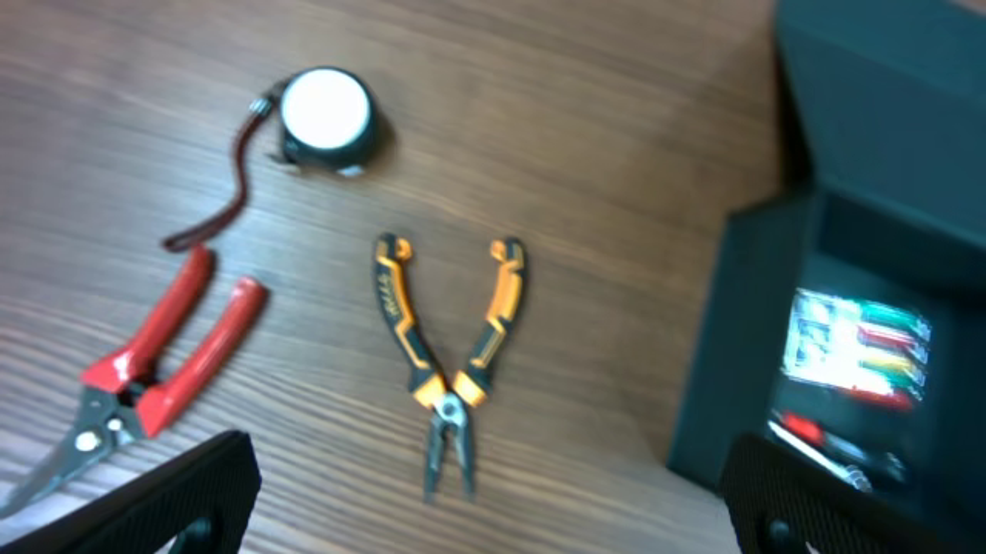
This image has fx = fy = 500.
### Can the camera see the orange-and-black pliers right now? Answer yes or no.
yes

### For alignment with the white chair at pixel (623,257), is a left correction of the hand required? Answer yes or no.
not in this picture

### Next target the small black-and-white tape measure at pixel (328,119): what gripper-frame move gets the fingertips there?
9.1 cm left / 3.0 cm up / 21.5 cm forward

